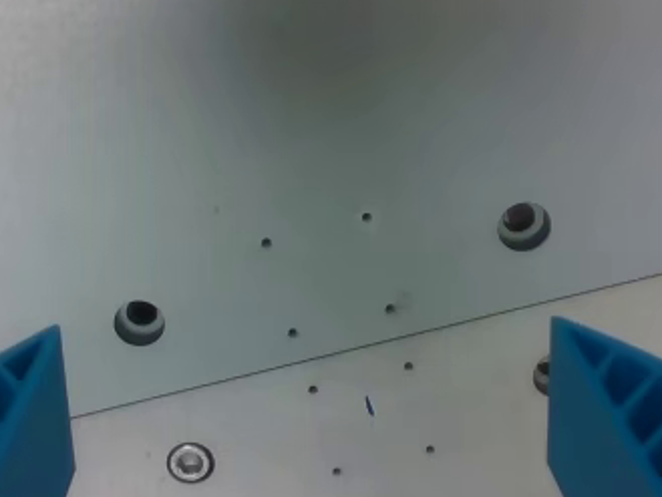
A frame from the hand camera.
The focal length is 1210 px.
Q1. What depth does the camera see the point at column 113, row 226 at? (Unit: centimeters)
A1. ~41.5 cm.

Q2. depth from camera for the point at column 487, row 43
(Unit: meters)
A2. ~0.395 m.

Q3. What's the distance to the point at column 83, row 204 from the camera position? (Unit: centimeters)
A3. ~41.1 cm.

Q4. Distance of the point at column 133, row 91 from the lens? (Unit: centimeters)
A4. ~39.6 cm.

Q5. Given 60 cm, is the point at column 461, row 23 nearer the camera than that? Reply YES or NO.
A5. YES.

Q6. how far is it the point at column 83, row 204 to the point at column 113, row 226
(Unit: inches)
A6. ~0.5 in.

